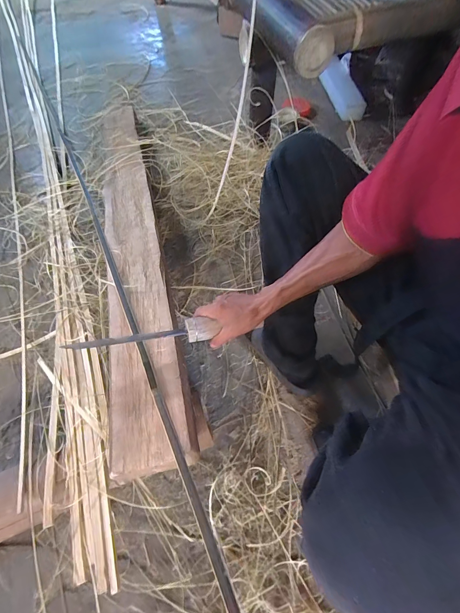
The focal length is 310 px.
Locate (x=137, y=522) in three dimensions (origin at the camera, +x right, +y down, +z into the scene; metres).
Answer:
(-0.151, 0.352, 0.501)

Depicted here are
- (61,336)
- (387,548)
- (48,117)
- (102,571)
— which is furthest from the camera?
(48,117)

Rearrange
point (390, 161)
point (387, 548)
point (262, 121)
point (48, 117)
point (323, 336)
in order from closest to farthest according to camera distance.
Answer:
point (387, 548) < point (390, 161) < point (323, 336) < point (262, 121) < point (48, 117)

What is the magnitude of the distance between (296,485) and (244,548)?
0.125 metres

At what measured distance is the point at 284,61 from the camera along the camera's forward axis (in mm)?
760

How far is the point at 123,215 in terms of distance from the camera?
28.51 inches

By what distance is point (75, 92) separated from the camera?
1108 mm

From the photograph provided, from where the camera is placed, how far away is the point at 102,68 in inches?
46.78

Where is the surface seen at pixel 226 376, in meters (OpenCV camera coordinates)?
(-0.007, 0.143, 0.626)

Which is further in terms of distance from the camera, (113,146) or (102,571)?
(113,146)

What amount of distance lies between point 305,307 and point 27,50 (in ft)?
5.242

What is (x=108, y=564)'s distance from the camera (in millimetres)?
393

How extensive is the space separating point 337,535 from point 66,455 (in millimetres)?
456

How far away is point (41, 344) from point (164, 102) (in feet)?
3.023

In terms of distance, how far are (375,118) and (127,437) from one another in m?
1.195

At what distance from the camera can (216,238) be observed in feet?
2.617

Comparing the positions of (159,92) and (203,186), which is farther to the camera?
(159,92)

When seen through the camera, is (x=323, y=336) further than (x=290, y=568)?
Yes

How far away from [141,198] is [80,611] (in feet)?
2.548

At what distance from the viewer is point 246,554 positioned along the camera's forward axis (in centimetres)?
47.7

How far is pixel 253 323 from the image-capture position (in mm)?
473

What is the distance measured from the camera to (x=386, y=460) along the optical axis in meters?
0.173

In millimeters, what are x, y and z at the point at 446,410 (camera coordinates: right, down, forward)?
(176, 84, 253)
